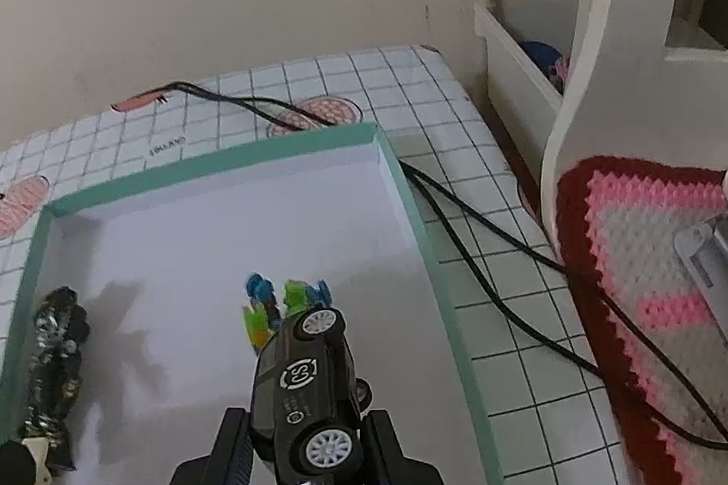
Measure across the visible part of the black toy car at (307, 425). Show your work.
Physical span ~ 2.5 cm
Endpoints: (251, 426), (360, 425)
Span in the image = sqrt((360 - 251)**2 + (426 - 425)**2) = 109 px
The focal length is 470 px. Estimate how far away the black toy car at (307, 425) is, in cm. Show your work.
Distance from the camera = focal length * physical span / span in the image = 470 * 2.5 / 109 = 10.8 cm
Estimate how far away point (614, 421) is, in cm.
18.3
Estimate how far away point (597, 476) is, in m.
0.17
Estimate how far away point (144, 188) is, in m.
0.30
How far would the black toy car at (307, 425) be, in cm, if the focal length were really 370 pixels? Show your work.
Distance from the camera = focal length * physical span / span in the image = 370 * 2.5 / 109 = 8.5 cm
